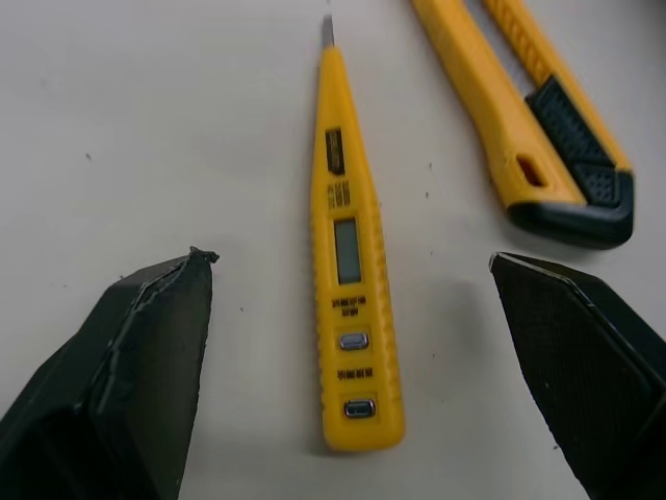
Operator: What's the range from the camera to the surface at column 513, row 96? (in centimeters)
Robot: I'd estimate 12.0 cm.
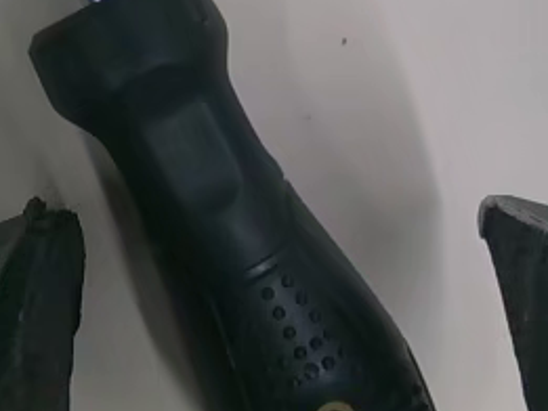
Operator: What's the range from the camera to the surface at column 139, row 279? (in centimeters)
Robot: I'd estimate 10.3 cm.
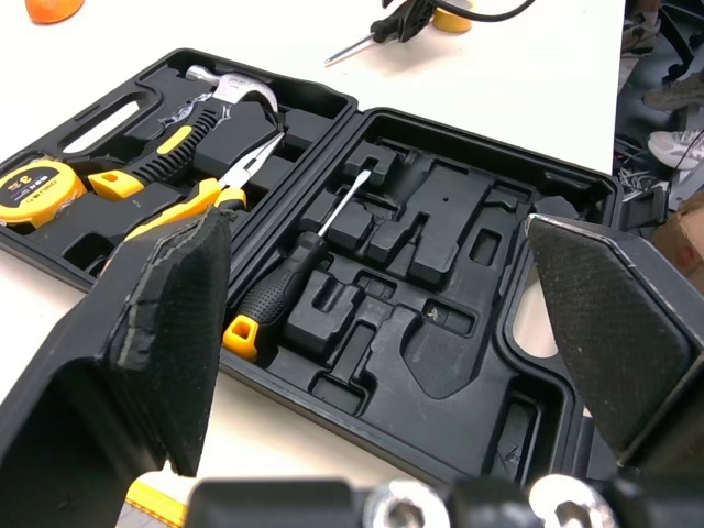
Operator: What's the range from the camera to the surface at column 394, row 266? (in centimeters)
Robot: I'd estimate 26.9 cm.
